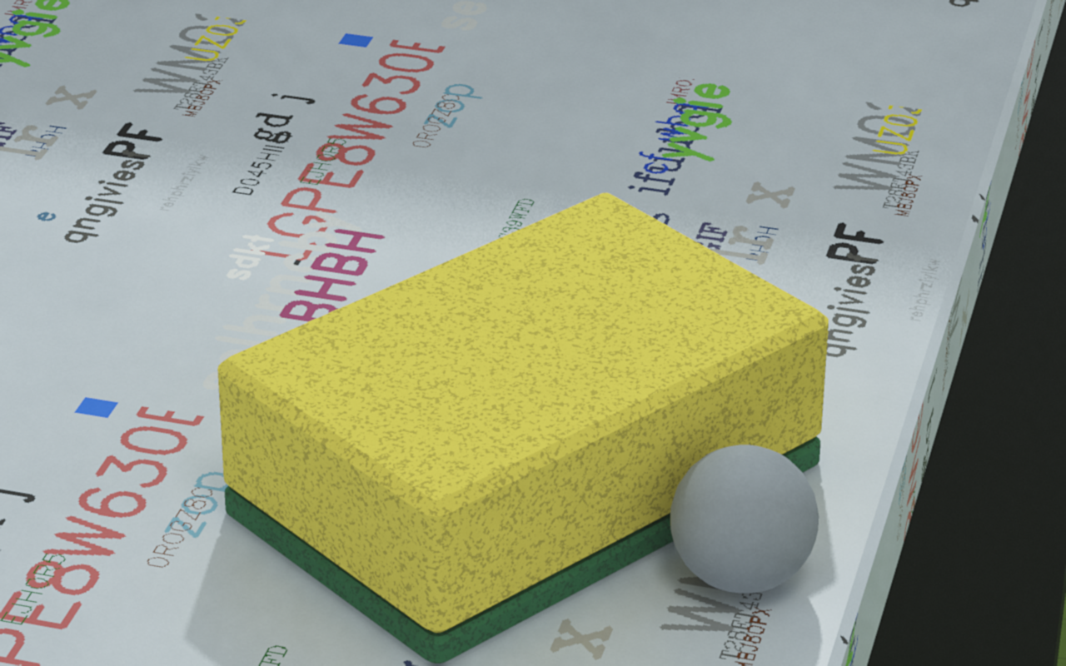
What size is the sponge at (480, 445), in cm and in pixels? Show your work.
Physical span ~ 10.9 cm
Endpoints: (265, 540), (806, 303)
Apparent span = sqrt((806 - 265)**2 + (540 - 303)**2) = 591 px
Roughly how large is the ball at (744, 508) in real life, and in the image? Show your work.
Physical span ~ 2.6 cm
Endpoints: (744, 444), (744, 593)
Apparent span = 593 - 444 = 149 px
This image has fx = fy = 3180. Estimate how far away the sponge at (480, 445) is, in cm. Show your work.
Distance from the camera = focal length * physical span / apparent span = 3180 * 10.9 / 591 = 58.6 cm
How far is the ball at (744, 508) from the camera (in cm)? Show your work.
Distance from the camera = focal length * physical span / apparent span = 3180 * 2.6 / 149 = 55.5 cm
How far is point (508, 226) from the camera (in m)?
0.684
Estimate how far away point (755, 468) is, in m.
0.561
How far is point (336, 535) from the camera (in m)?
0.563
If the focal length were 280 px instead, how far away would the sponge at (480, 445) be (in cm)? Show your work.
Distance from the camera = focal length * physical span / apparent span = 280 * 10.9 / 591 = 5.2 cm
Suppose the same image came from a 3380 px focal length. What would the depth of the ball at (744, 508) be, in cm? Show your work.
Distance from the camera = focal length * physical span / apparent span = 3380 * 2.6 / 149 = 59.0 cm
